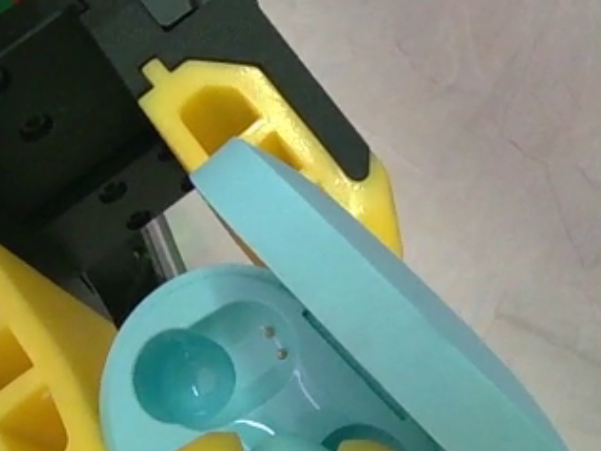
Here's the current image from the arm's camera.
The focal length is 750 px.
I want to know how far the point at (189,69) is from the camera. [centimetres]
Its depth is about 12.1 cm.
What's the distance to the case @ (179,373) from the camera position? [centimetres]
Maybe 11.6 cm.
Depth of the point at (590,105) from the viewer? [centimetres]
About 40.7 cm.
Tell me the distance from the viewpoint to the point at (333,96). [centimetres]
I'd say 50.5 cm.
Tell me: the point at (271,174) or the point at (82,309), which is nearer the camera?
The point at (271,174) is closer to the camera.
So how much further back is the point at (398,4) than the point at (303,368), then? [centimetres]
About 39.0 cm further away.
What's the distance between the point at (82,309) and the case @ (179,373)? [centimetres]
About 3.5 cm, straight-line.
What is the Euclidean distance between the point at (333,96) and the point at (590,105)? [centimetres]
Straight line: 16.8 cm.
